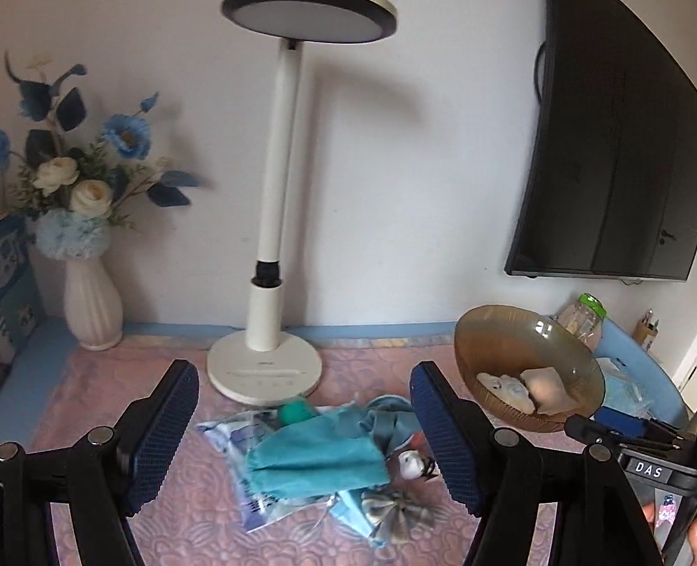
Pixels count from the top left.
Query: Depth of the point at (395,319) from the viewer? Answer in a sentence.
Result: The distance from the camera to the point at (395,319) is 631 millimetres.
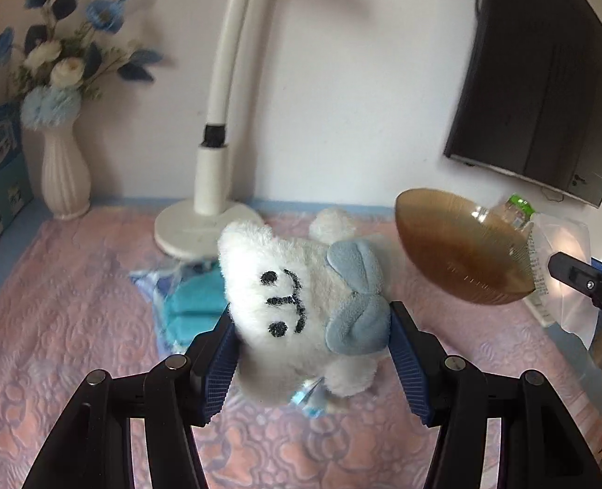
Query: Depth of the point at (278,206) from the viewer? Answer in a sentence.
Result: The distance from the camera to the point at (278,206) is 500 millimetres.
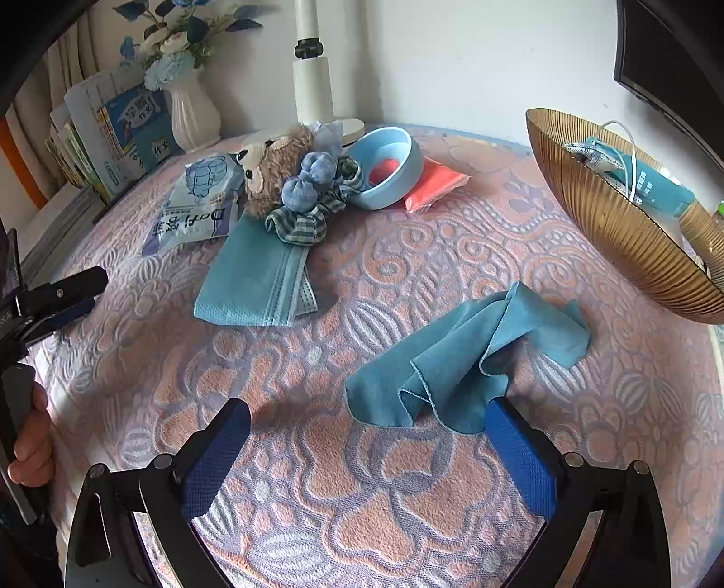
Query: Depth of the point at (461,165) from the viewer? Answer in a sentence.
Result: The distance from the camera to the point at (461,165) is 224 millimetres.
